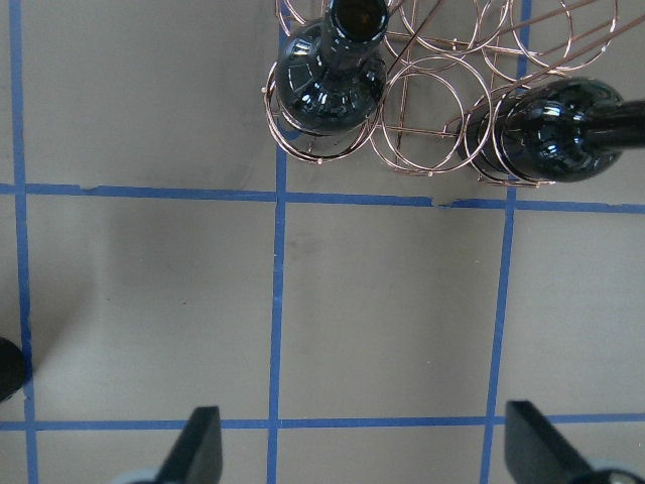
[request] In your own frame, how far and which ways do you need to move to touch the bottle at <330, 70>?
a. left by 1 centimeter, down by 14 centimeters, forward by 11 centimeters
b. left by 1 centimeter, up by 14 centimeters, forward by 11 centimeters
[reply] b
